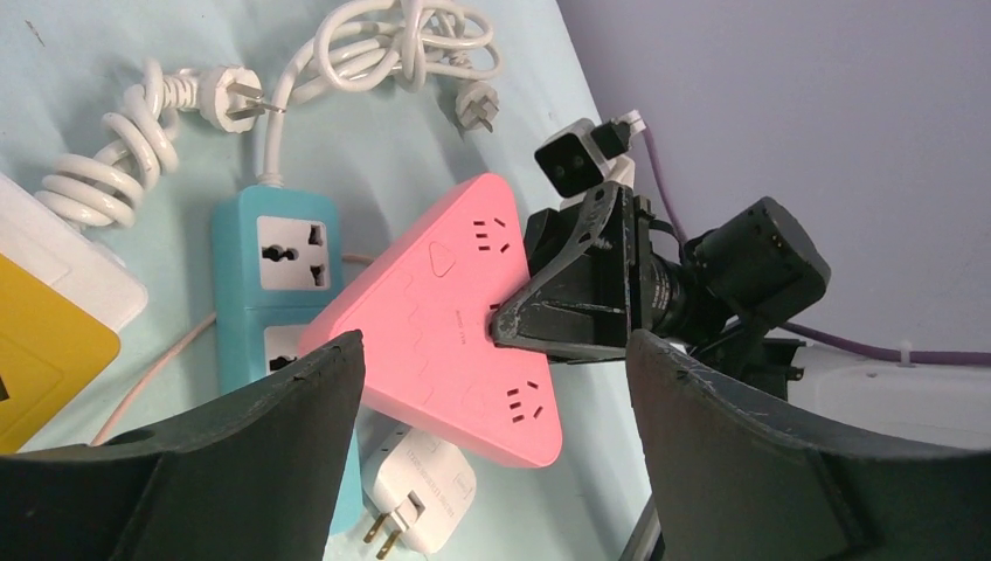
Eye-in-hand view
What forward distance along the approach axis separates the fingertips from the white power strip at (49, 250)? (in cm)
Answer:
3 centimetres
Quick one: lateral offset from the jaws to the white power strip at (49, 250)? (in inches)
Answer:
left by 6 inches
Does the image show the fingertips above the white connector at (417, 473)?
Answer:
yes
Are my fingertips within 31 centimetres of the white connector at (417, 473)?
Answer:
yes
